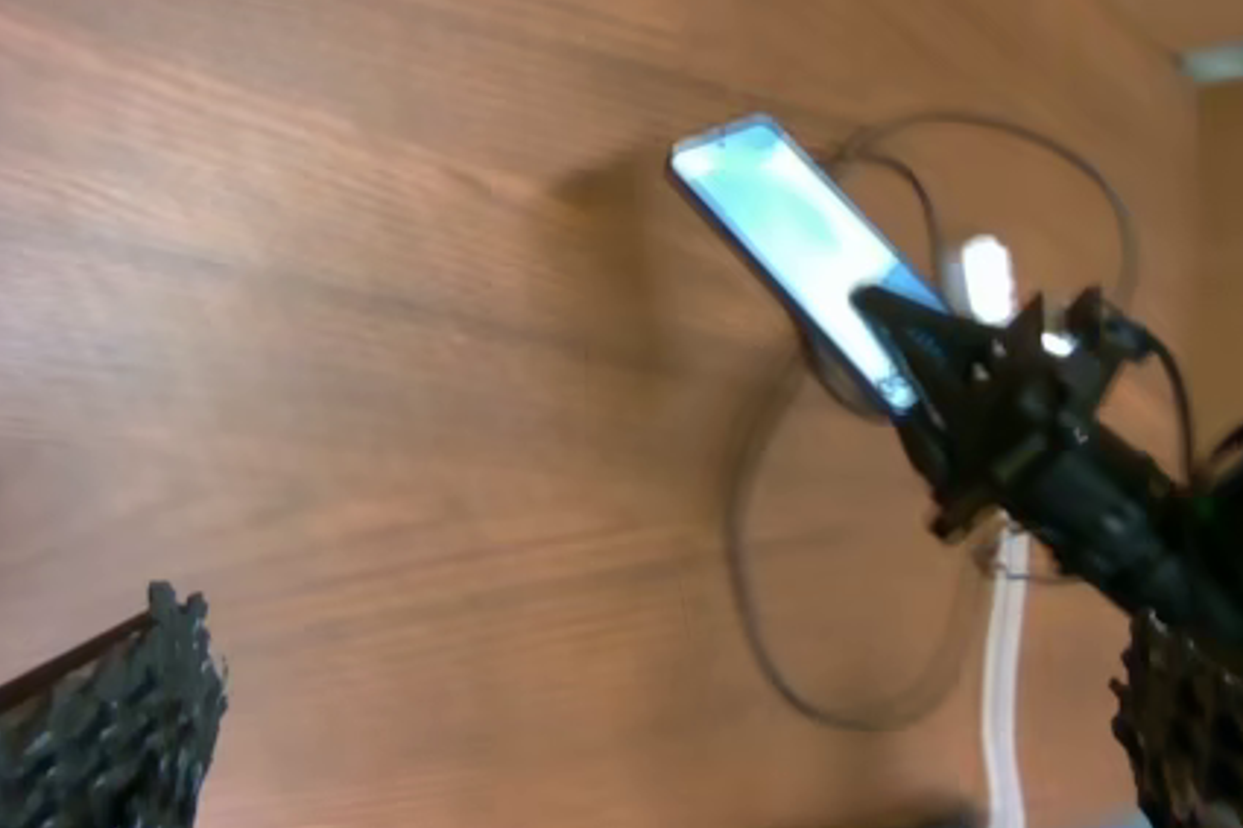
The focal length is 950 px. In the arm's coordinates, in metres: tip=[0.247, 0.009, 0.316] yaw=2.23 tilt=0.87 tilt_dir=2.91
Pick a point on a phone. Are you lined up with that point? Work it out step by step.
Phone: pixel (758, 188)
Spot straight below the gripper: (51, 437)
Error right in the picture ≈ 0.257 m
Error up in the picture ≈ 0.111 m
Picture right, in the arm's axes = (cos(yaw), sin(yaw)) = (cos(2.23), sin(2.23)) = (-0.612, 0.790)
Picture up, in the arm's axes = (-sin(yaw), cos(yaw)) = (-0.790, -0.612)
Move = error right * picture right + error up * picture up = 0.257 * (-0.612, 0.790) + 0.111 * (-0.790, -0.612) = (-0.245, 0.135) m
Goal = tip + move = (0.247, 0.009) + (-0.245, 0.135) = (0.002, 0.144) m
Distance to move = sqrt((-0.245)^2 + 0.135^2) = 0.280 m
Lined up (within 0.02 m)? 0.280 >= 0.02, so no
